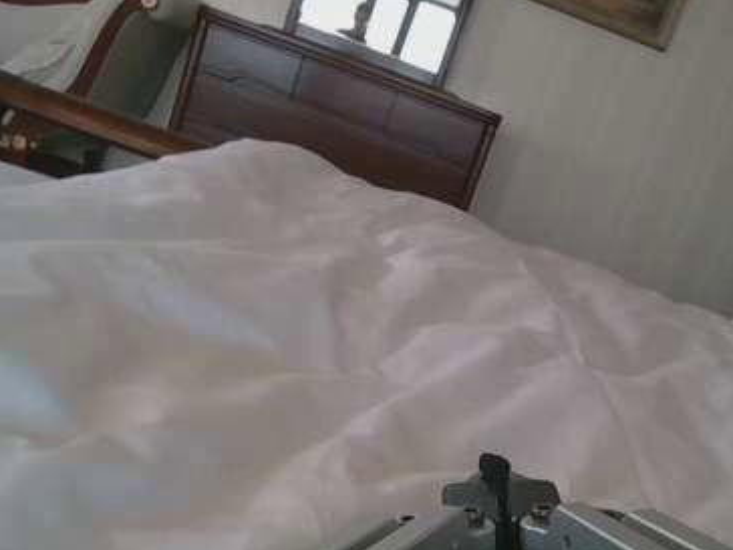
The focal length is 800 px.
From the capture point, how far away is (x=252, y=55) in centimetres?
298.7

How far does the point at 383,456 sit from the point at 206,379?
0.327 ft

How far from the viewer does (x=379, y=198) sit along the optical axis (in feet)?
4.218

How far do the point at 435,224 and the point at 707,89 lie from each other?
2724 millimetres

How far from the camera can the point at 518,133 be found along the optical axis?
3.480 meters

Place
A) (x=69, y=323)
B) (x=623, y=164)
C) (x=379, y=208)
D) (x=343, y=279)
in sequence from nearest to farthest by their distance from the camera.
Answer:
(x=69, y=323), (x=343, y=279), (x=379, y=208), (x=623, y=164)

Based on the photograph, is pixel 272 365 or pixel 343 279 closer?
pixel 272 365

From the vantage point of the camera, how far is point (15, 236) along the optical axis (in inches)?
18.15

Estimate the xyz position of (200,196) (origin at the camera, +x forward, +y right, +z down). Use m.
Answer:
(0.747, -0.149, -0.071)

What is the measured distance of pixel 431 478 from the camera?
1.233ft

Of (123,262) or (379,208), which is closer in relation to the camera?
(123,262)

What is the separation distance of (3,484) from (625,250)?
11.644 ft

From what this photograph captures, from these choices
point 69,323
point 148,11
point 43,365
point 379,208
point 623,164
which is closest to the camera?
point 43,365

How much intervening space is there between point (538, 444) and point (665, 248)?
10.948ft

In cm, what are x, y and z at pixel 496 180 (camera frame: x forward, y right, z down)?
(352.5, 58.3, -42.0)

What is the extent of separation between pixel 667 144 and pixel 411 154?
49.27 inches

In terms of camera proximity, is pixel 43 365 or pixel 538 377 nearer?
pixel 43 365

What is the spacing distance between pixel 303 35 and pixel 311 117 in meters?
0.561

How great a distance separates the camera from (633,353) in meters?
0.823

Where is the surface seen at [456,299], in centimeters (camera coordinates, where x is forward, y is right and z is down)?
(76.2, 8.7, 2.4)

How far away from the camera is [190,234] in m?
0.628

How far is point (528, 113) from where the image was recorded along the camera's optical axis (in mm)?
3461

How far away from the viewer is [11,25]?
334.7cm
